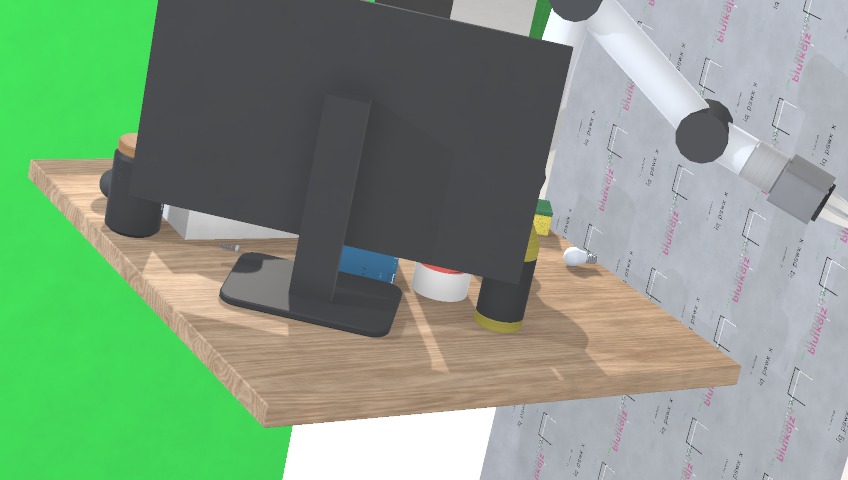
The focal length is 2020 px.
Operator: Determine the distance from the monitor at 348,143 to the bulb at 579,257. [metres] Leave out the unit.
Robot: 0.52
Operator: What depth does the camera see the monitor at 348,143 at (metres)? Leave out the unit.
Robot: 2.49
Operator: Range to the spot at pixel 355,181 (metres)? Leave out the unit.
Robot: 2.53
